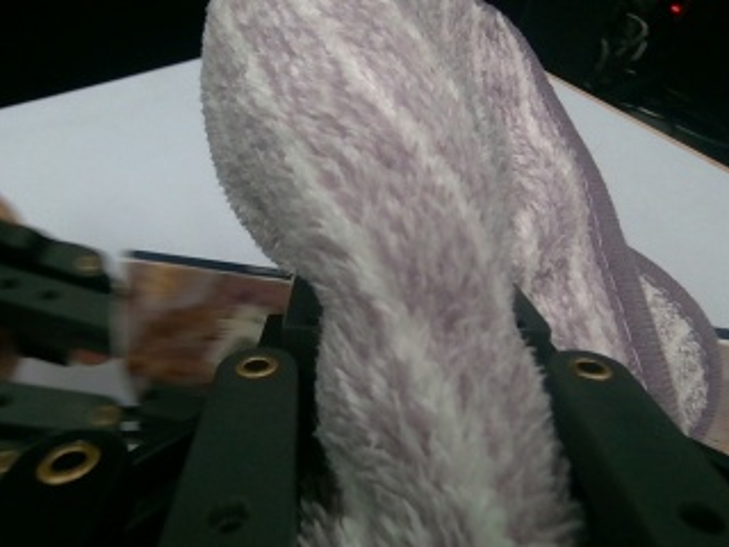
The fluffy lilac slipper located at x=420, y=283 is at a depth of 0.073m.
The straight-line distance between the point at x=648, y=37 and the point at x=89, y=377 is 1.812m.
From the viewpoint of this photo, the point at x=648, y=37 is 1.525m away.
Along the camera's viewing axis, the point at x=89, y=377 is 0.218m out.
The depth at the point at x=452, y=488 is 0.062m.
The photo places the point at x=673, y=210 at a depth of 0.340m.
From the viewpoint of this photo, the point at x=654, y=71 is 1.626m away.
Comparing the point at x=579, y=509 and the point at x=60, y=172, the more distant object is the point at x=60, y=172.
